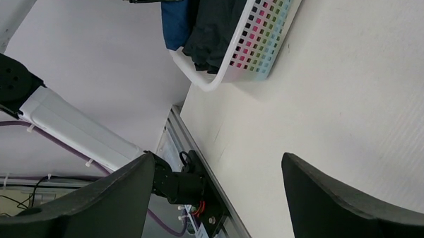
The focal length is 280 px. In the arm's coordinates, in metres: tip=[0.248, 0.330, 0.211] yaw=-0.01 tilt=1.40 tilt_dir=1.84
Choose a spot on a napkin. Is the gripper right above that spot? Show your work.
Napkin: at (176, 22)
Going straight down, the gripper lands at: (403, 188)
Gap right in the picture ≈ -0.250 m
Gap up in the picture ≈ 0.316 m
Picture right, in the arm's axes = (cos(yaw), sin(yaw)) = (cos(-0.01), sin(-0.01)) = (1.000, -0.010)
Picture up, in the arm's axes = (-sin(yaw), cos(yaw)) = (0.010, 1.000)
Move = gap right × picture right + gap up × picture up = -0.250 × (1.000, -0.010) + 0.316 × (0.010, 1.000) = (-0.247, 0.319) m
Goal = tip + move = (0.248, 0.330) + (-0.247, 0.319) = (0.001, 0.649) m
Distance to move = √((-0.247)² + 0.319²) = 0.403 m
Lined up (within 0.02 m)? 0.403 ≥ 0.02, so no
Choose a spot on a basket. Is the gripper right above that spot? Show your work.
Basket: at (276, 19)
Going straight down, the gripper lands at: (403, 188)
Gap right in the picture ≈ -0.087 m
Gap up in the picture ≈ 0.234 m
Picture right, in the arm's axes = (cos(yaw), sin(yaw)) = (cos(-0.01), sin(-0.01)) = (1.000, -0.010)
Picture up, in the arm's axes = (-sin(yaw), cos(yaw)) = (0.010, 1.000)
Move = gap right × picture right + gap up × picture up = -0.087 × (1.000, -0.010) + 0.234 × (0.010, 1.000) = (-0.085, 0.235) m
Goal = tip + move = (0.248, 0.330) + (-0.085, 0.235) = (0.163, 0.565) m
Distance to move = √((-0.085)² + 0.235²) = 0.250 m
Lined up (within 0.02 m)? 0.250 ≥ 0.02, so no
